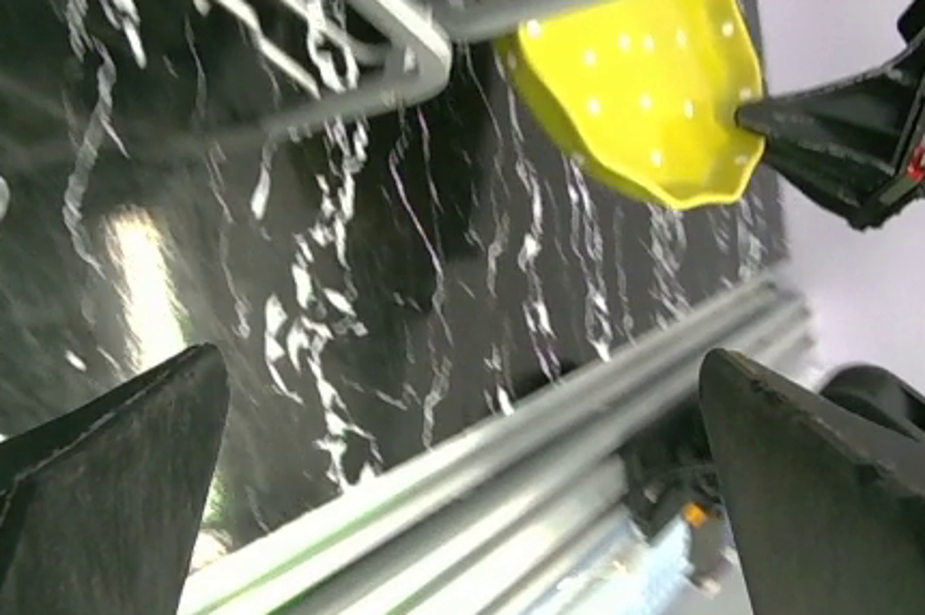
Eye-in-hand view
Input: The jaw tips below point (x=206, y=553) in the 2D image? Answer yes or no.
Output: No
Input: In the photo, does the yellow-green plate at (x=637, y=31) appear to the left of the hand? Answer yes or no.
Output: No
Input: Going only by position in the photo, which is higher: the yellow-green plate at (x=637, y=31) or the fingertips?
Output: The yellow-green plate at (x=637, y=31)
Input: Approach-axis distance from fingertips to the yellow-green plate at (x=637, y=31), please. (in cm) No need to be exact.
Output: Roughly 27 cm
